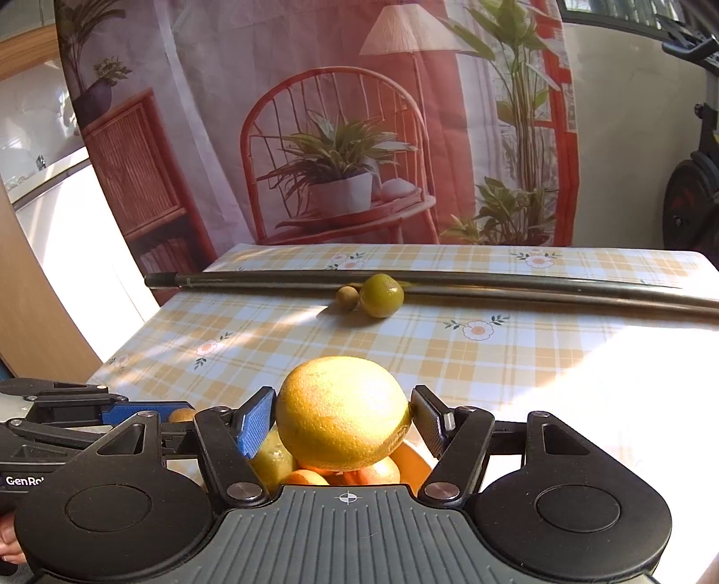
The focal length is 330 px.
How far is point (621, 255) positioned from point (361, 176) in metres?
0.539

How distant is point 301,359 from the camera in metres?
0.347

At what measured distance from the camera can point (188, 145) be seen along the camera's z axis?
58.4 cm

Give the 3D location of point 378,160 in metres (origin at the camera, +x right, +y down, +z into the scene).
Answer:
(0.073, -0.334, 0.680)

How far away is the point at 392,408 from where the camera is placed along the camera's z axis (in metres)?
0.116

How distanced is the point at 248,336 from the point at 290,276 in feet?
0.334

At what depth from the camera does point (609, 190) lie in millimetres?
939

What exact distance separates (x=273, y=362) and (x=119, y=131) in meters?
0.618

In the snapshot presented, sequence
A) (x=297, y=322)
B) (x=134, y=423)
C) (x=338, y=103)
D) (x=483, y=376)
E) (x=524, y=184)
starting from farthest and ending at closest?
(x=524, y=184), (x=338, y=103), (x=297, y=322), (x=483, y=376), (x=134, y=423)

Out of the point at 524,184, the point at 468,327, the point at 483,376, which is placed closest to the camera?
the point at 483,376

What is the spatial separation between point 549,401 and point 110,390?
514mm

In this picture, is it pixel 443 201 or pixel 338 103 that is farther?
pixel 443 201

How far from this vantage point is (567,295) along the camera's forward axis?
29.7 cm

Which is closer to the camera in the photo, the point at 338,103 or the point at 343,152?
the point at 338,103

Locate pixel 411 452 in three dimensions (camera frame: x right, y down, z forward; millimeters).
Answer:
(44, 91, 204)

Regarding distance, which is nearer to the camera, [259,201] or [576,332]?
[576,332]

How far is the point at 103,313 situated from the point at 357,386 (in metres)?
1.343

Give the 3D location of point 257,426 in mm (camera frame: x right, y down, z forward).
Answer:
(-30, 38, 107)

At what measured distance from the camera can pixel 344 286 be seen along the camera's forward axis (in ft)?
1.301

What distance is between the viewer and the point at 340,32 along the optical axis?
0.503 meters

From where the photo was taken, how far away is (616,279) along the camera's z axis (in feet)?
1.043

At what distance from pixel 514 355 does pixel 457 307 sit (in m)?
0.094

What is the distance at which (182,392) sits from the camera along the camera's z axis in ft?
1.129
